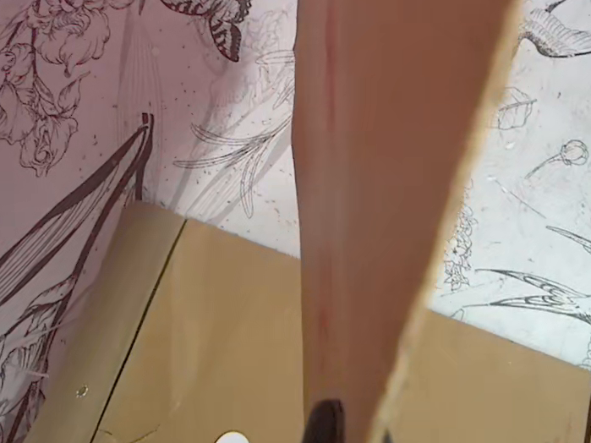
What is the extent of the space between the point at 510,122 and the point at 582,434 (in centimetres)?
20.6

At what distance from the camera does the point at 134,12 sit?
0.468 meters

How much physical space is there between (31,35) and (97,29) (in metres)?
0.053

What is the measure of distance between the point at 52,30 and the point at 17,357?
0.234 metres

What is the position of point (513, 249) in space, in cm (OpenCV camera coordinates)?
(15.8, 1.7, 40.8)

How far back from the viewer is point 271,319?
40.8 cm

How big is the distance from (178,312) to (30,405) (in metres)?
0.107

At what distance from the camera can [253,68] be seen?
45.1 cm

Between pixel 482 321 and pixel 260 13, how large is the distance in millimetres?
283

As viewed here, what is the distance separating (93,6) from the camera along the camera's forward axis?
0.472m

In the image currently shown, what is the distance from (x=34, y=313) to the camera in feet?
1.401

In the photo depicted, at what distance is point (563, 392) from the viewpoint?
0.385 meters

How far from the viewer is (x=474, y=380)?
1.286ft

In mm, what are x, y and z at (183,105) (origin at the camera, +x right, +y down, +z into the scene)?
(-87, -88, 449)

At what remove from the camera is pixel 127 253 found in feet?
1.390

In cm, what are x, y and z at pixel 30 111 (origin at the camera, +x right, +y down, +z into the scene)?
(-20.3, -8.4, 45.7)

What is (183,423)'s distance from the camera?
399mm
